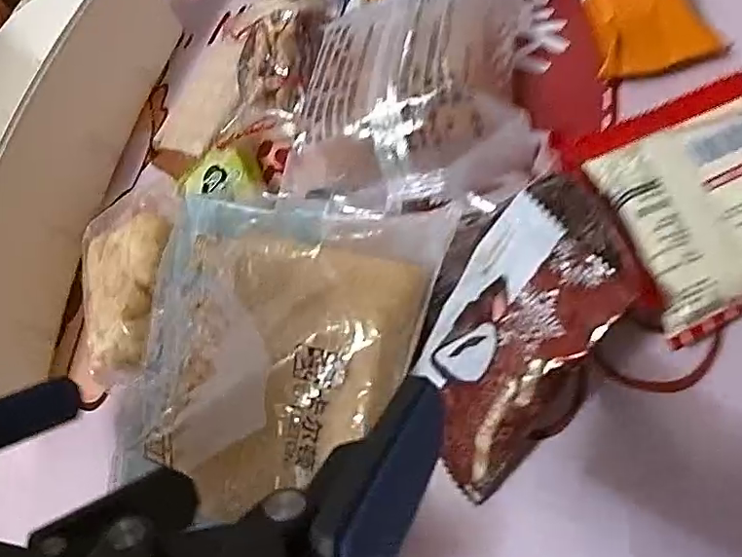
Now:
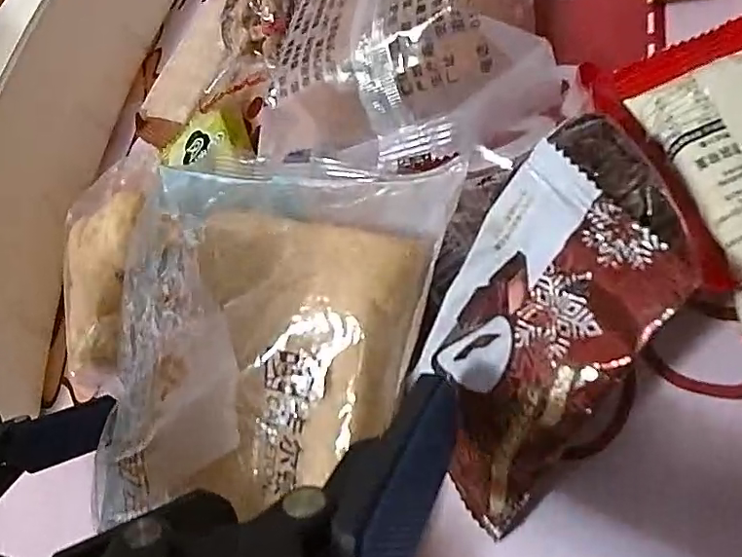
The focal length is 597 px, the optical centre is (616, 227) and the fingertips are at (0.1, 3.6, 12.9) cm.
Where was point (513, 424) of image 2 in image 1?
[494, 404]
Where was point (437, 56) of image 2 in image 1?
[440, 122]
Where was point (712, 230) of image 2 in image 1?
[646, 264]
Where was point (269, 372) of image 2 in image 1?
[297, 364]
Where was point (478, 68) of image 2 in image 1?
[471, 132]
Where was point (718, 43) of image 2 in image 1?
[660, 118]
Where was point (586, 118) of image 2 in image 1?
[554, 175]
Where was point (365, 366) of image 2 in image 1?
[379, 360]
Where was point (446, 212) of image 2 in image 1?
[444, 245]
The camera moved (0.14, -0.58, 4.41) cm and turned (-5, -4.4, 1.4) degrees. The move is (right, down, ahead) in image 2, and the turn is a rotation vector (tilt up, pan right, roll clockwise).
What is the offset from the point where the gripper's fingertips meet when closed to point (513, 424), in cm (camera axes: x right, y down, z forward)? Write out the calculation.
In image 1: (494, 404)
Lens distortion: small
Corrected for the turn = (494, 404) rotated by (5, 4.4, -1.4) degrees = (547, 349)
Disparity in y = 349 − 424 = -75 px
Pixels from centre = 349 − 227 = 122 px
Depth = (focal length × move down − pixels from centre × move ahead) ÷ disparity = (597 × (-0.58) − 122 × 4.41) ÷ (-75) = (-346.26 − 538.02) ÷ (-75) = -884.28 ÷ (-75) = 11.8 cm
Right of the camera ≈ -2.1 cm
Down from the camera ≈ 4.1 cm
From the fingertips = (right, down, depth) − fingertips = (-2.1, 4.1, 11.8) − (0.1, 3.6, 12.9) = (-2.2, 0.5, -1.1) cm
Would the fingertips close on that exact spot? maybe
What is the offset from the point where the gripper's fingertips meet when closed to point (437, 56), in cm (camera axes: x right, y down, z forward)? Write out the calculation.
In image 1: (440, 122)
Lens distortion: large, but it has little effect on this depth
Corrected for the turn = (440, 122) rotated by (5, 4.4, -1.4) degrees = (483, 74)
Disparity in x = 483 − 437 = 46 px
Pixels from centre = 483 − 616 = -133 px
Depth = (focal length × move right − pixels from centre × move ahead) ÷ disparity = (597 × 0.14 − (-133) × 4.41) ÷ 46 = (83.58 − (-586.53)) ÷ 46 = 670.11 ÷ 46 = 14.6 cm
Right of the camera ≈ -4.7 cm
Down from the camera ≈ -4.4 cm
From the fingertips = (right, down, depth) − fingertips = (-4.7, -4.4, 14.6) − (0.1, 3.6, 12.9) = (-4.8, -8.0, 1.7) cm
Would the fingertips close on that exact spot? no
